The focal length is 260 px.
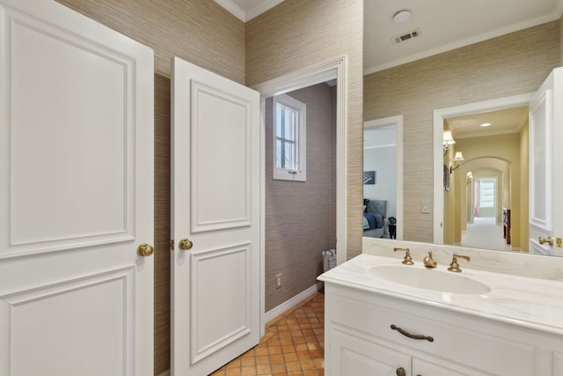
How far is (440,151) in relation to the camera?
140 centimetres

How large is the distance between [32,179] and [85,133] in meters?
0.28

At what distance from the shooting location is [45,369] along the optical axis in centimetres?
108

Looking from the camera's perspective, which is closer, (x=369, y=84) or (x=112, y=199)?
(x=112, y=199)

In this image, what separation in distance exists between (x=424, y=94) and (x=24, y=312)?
209 centimetres

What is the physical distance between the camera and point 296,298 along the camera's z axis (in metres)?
2.79

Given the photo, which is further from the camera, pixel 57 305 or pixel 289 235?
pixel 289 235

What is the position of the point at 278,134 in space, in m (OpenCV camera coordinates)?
(-0.03, -0.54, 2.61)

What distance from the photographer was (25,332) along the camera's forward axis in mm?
1034

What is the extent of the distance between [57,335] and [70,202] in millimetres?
565

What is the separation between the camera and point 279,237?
2555mm

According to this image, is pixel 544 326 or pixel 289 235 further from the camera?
pixel 289 235

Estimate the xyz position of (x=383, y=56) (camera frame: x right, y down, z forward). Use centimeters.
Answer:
(61, -78, 155)

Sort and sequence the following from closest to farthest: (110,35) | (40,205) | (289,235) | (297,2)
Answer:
(40,205), (110,35), (297,2), (289,235)

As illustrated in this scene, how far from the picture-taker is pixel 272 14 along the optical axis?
201cm

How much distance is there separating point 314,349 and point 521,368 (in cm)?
148

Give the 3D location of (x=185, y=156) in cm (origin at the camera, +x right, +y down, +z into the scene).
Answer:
(-57, -19, 156)

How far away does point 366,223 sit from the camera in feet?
5.23

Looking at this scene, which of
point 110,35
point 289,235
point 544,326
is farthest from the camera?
point 289,235

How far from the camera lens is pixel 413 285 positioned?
1.33 meters

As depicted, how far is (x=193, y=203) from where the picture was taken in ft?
5.23

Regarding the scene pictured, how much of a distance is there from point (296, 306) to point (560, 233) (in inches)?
87.1

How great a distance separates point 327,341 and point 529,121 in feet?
4.38
